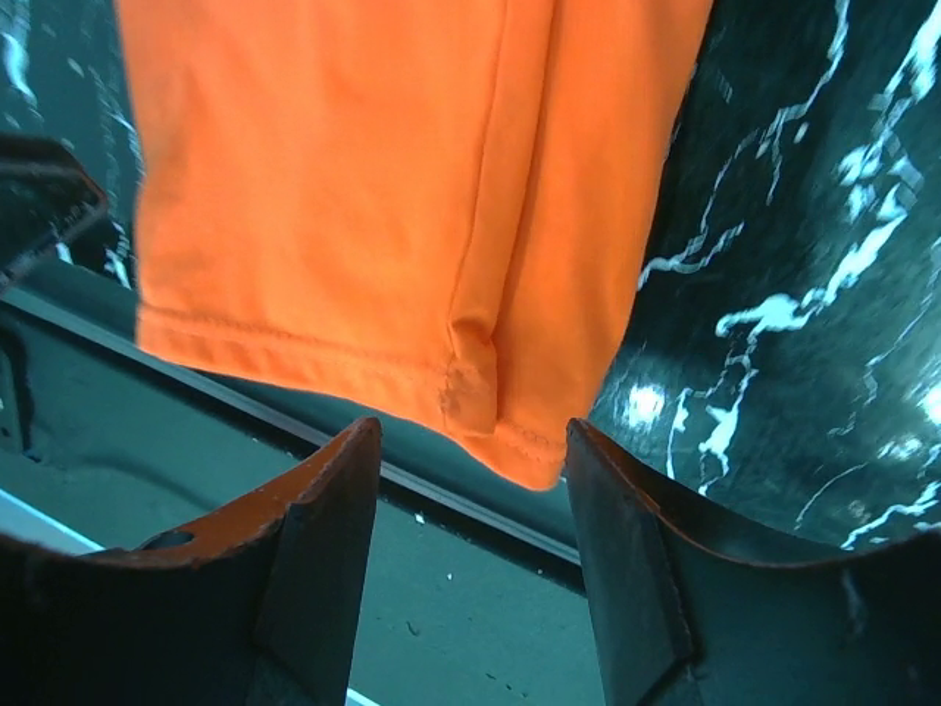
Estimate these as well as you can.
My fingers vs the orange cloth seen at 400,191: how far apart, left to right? It's 2.0cm to the left.
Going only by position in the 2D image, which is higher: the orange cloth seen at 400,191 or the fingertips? In the 2D image, the orange cloth seen at 400,191 appears higher than the fingertips.
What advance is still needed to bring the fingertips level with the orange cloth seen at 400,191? About 6.6cm, forward only.
